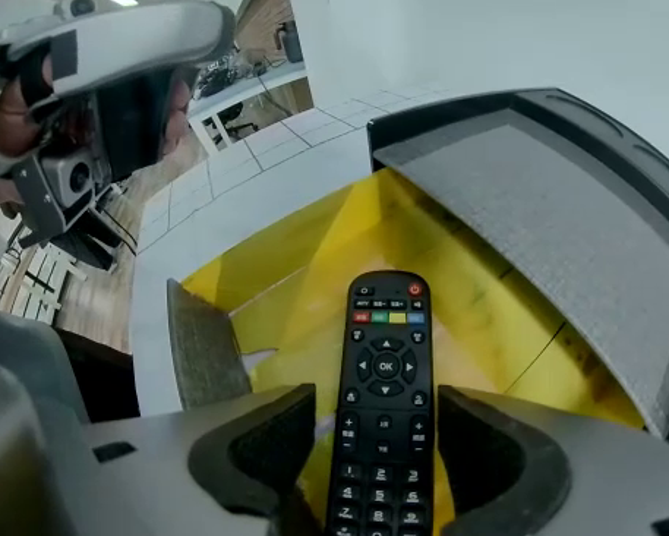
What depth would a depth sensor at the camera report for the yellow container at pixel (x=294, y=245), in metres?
Looks like 0.154 metres.
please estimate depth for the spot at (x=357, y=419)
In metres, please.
The spot at (x=357, y=419) sits about 0.095 metres away.
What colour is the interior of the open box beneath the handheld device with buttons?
Yellow
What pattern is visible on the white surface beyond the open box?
The white surface is marked with a grid of thin dark lines.
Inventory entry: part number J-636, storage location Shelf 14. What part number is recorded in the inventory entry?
The recorded part number is J-636.
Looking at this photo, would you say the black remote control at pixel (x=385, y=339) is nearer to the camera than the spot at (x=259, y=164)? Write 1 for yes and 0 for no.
1
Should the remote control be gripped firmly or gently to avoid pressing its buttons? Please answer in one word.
Gently
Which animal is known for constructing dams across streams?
The beaver
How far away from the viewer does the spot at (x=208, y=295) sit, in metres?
0.148 metres from the camera.
